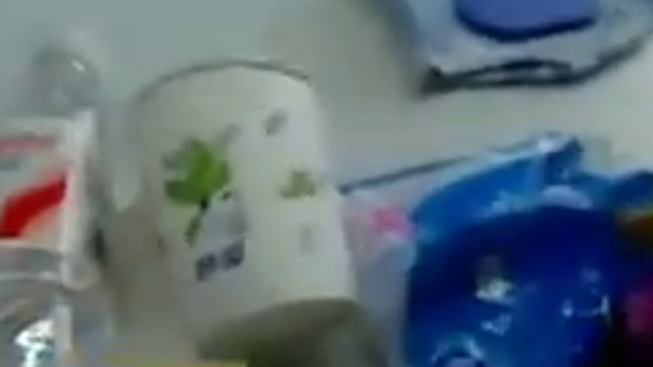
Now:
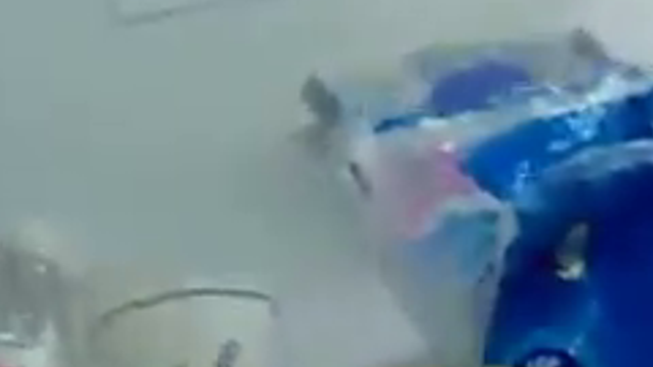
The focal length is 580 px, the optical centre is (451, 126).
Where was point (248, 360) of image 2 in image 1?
[295, 129]
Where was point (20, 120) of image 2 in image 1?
out of view
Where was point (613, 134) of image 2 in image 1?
moved
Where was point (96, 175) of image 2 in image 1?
[129, 14]
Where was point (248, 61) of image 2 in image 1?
out of view
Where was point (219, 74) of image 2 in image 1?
out of view
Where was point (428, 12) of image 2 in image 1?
out of view
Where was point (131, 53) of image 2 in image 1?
out of view
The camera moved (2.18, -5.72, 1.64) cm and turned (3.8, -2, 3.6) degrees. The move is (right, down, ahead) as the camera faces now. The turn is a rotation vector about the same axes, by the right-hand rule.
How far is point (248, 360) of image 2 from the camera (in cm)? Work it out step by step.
Same point in image 1: (295, 129)
Lens distortion: too large to triangulate
Estimated depth ≈ 16.4 cm
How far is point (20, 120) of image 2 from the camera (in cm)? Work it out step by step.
Same point in image 1: out of view, so can't triangulate
Estimated depth ≈ 27.8 cm
